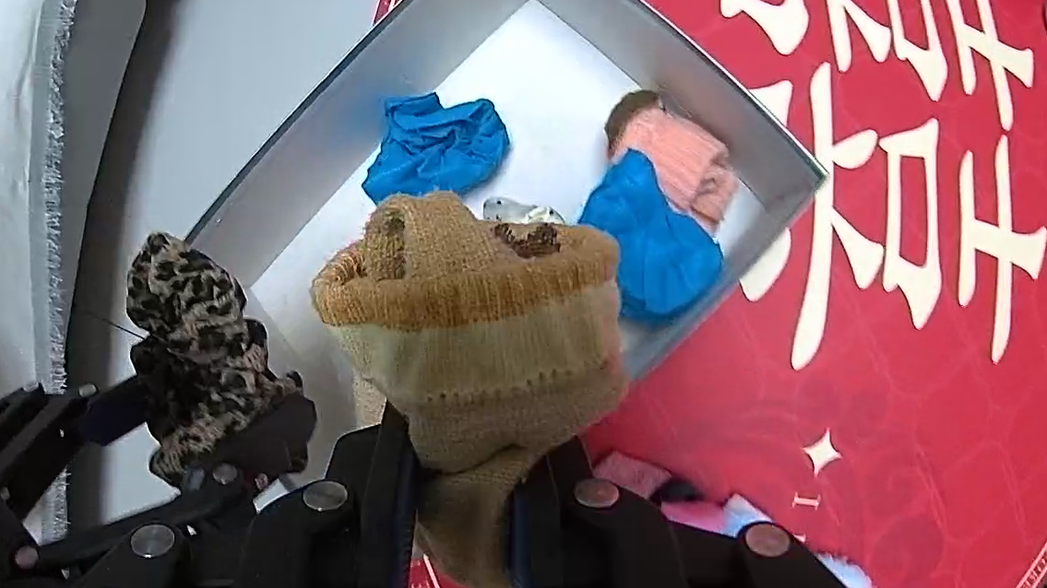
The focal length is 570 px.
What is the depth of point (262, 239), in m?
0.347
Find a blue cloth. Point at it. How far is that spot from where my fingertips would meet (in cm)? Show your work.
Where the fingertips would meet: at (459, 400), depth ≈ 12.9 cm
Blue cloth: at (431, 149), depth ≈ 30.9 cm
Forward = object depth - fingertip depth = 30.9 - 12.9 = 18.0 cm
Right of the fingertips ≈ -1.4 cm
Down from the fingertips ≈ -8.8 cm
Distance = √(forward² + right² + down²) = √(18.0² + (-1.4)² + (-8.8)²) = 20.1 cm
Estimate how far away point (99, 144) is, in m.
0.809
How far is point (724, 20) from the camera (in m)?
0.314
